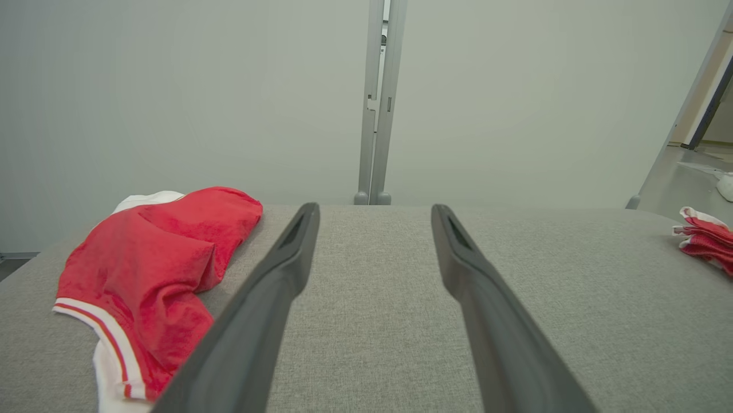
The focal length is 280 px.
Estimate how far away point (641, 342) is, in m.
0.248
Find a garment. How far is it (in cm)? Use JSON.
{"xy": [151, 257], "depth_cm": 20.8}
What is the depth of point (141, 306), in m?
0.186
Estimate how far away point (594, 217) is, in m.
0.497
